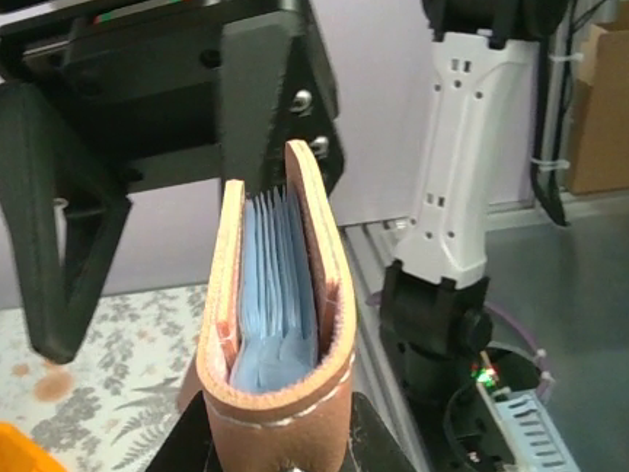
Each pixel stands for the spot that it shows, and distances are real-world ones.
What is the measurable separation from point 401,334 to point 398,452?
1.560 feet

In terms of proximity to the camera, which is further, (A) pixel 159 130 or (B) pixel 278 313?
(A) pixel 159 130

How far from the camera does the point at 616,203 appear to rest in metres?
0.89

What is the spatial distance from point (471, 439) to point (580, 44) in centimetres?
52.5

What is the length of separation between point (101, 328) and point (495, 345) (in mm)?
442

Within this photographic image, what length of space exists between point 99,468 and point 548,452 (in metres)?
0.39

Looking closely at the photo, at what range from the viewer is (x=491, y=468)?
0.54 meters

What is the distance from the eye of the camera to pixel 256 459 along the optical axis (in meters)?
0.07

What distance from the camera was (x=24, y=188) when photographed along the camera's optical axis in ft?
0.54

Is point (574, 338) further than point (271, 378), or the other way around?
point (574, 338)

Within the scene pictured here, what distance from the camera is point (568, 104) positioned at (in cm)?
83.7

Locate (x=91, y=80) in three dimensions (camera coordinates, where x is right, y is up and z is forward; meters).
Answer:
(-0.065, 0.045, 0.176)

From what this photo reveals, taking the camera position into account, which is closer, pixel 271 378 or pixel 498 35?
pixel 271 378

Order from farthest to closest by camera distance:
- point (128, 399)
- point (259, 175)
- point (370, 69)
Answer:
point (370, 69)
point (128, 399)
point (259, 175)

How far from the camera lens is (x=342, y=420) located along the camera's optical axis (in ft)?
0.25

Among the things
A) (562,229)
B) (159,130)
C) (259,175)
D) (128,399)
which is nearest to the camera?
(259,175)

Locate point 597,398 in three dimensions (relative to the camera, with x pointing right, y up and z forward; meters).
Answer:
(0.260, -0.149, 0.608)

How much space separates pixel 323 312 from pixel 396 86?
74.0cm

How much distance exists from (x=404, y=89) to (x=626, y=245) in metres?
0.34

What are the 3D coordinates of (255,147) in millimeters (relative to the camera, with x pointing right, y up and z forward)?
(-15, 22, 152)

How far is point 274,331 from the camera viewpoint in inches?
3.48

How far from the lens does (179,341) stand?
709mm

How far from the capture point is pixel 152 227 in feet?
2.72
